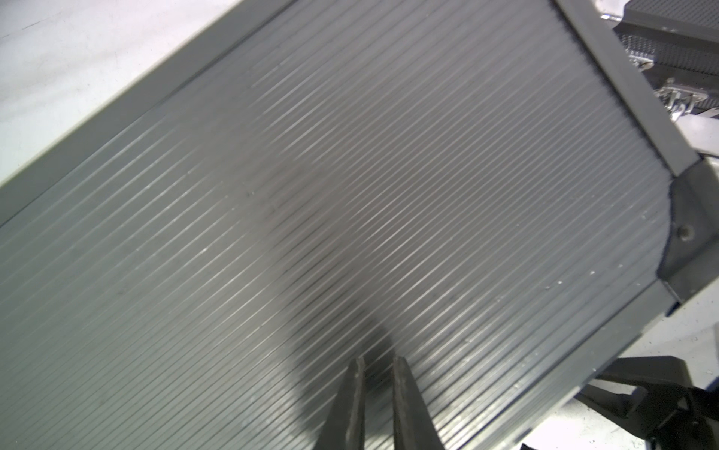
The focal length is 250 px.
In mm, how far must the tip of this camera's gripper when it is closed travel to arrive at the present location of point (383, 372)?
7

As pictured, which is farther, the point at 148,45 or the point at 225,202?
the point at 148,45

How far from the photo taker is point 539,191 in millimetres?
100

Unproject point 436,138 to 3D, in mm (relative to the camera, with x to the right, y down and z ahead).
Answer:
(28, -32, 100)

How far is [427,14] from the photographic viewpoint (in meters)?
0.100

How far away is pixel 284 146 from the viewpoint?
0.098 metres

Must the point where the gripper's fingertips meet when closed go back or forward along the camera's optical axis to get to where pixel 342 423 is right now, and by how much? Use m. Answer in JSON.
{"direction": "back", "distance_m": 0.030}

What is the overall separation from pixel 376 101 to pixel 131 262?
111mm

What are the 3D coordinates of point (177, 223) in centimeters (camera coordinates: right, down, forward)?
(-7.2, -0.1, 9.6)

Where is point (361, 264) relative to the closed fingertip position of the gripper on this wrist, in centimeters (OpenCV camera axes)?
(-0.2, -3.6, 0.1)

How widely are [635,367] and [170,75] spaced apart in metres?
0.284

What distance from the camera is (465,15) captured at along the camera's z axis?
0.101m

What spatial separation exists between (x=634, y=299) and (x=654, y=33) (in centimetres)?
13.4

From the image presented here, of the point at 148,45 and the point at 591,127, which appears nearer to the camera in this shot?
the point at 591,127

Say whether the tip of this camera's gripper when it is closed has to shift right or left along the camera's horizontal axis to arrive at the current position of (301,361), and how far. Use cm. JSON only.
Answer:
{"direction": "left", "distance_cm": 2.4}

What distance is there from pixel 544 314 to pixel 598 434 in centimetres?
18.6

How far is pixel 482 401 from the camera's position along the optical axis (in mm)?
94

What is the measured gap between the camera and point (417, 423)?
0.064 meters

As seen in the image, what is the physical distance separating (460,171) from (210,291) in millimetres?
106

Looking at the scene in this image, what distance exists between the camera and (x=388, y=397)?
0.093 m

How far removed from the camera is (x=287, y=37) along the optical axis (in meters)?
0.099

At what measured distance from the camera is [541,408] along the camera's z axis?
0.096 meters

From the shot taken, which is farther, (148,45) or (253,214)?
(148,45)

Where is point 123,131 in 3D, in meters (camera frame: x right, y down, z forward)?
(-0.093, -0.034, 0.096)

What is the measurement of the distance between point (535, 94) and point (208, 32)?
130 millimetres
